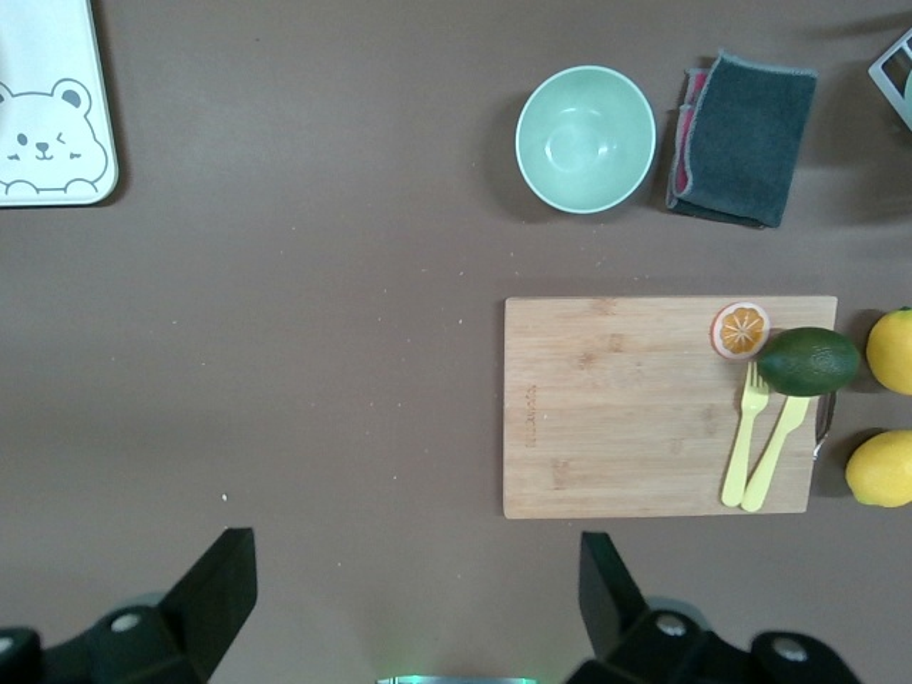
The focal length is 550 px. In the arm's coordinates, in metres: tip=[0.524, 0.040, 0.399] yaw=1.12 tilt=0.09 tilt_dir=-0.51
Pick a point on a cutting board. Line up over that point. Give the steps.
Cutting board: at (622, 399)
Where the gripper would land: (446, 323)
Error right in the image ≈ 0.179 m
Error up in the image ≈ -0.079 m
Image right, in the arm's axes = (cos(yaw), sin(yaw)) = (cos(1.12), sin(1.12)) = (0.436, 0.900)
Image up, in the arm's axes = (-sin(yaw), cos(yaw)) = (-0.900, 0.436)
Move = error right * image right + error up * image up = 0.179 * (0.436, 0.900) + (-0.079) * (-0.900, 0.436) = (0.149, 0.127) m
Goal = tip + move = (0.524, 0.040) + (0.149, 0.127) = (0.673, 0.167) m
Length of the move = sqrt(0.149^2 + 0.127^2) = 0.196 m
Lined up before the move (within 0.02 m)? 0.196 >= 0.02, so no
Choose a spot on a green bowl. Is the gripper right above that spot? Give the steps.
Green bowl: at (587, 124)
Where the gripper would land: (446, 323)
Error right in the image ≈ 0.132 m
Error up in the image ≈ 0.186 m
Image right, in the arm's axes = (cos(yaw), sin(yaw)) = (cos(1.12), sin(1.12)) = (0.436, 0.900)
Image up, in the arm's axes = (-sin(yaw), cos(yaw)) = (-0.900, 0.436)
Move = error right * image right + error up * image up = 0.132 * (0.436, 0.900) + 0.186 * (-0.900, 0.436) = (-0.110, 0.200) m
Goal = tip + move = (0.524, 0.040) + (-0.110, 0.200) = (0.414, 0.240) m
Length of the move = sqrt((-0.110)^2 + 0.200^2) = 0.228 m
Lined up (within 0.02 m)? 0.228 >= 0.02, so no
